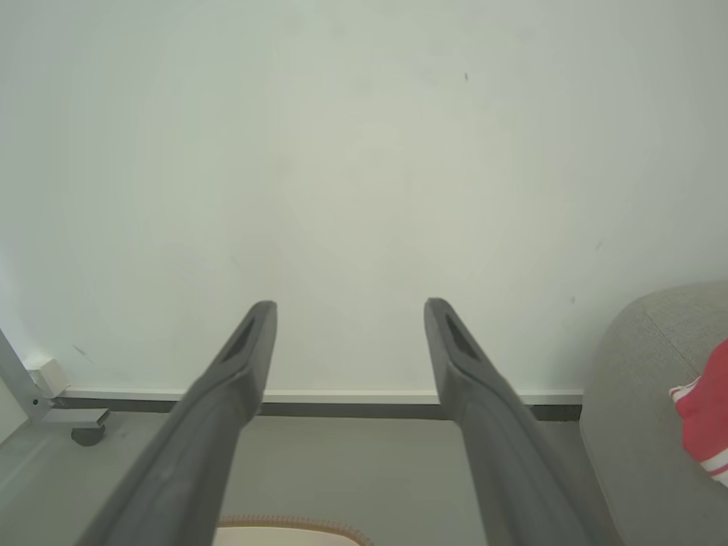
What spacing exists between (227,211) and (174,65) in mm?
213

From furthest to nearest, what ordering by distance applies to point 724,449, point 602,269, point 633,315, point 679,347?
point 602,269 → point 633,315 → point 679,347 → point 724,449

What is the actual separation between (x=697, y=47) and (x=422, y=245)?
39.8 cm

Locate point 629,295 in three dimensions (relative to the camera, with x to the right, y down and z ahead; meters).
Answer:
(0.395, 0.033, 0.549)

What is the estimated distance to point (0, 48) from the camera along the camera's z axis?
0.53 meters

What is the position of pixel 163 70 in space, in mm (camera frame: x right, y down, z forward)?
(-282, -285, 510)

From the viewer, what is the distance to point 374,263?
1.934 ft

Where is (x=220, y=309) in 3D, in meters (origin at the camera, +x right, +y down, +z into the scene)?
(-0.261, 0.066, 0.672)

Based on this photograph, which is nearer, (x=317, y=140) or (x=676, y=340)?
(x=676, y=340)

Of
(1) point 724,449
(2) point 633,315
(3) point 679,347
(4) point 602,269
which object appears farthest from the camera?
(4) point 602,269

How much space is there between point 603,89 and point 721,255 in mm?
294

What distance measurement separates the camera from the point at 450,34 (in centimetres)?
44.4

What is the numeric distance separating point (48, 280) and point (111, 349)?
0.18m

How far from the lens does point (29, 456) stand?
726 mm

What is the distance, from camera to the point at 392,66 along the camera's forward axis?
46.8 centimetres

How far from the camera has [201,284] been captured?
2.148 feet

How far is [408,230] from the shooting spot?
1.831ft

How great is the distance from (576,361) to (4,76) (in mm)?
1018

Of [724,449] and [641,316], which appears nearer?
[724,449]

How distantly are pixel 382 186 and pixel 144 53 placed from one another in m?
0.38

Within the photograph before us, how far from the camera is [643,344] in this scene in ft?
1.29

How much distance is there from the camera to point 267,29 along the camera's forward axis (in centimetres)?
47.0

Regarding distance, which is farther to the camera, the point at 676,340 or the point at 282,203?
the point at 282,203
